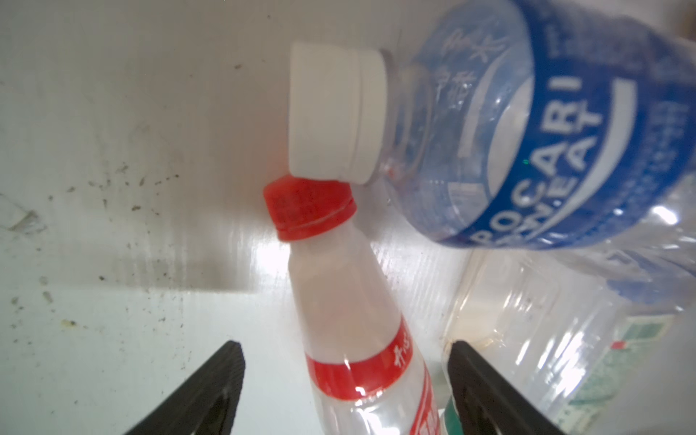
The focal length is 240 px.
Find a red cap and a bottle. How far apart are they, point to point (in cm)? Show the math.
Red cap: at (310, 206), depth ≈ 7.5 cm
Bottle: at (365, 364), depth ≈ 8.4 cm
Offset across the image ≈ 5.4 cm
Depth offset = 8.4 − 7.5 = 0.9 cm
Straight-line distance = √(offset across the image² + depth offset²) = √(5.4² + 0.9²) = 5.5 cm
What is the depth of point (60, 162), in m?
0.08
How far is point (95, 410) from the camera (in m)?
0.12
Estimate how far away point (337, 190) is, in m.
0.08
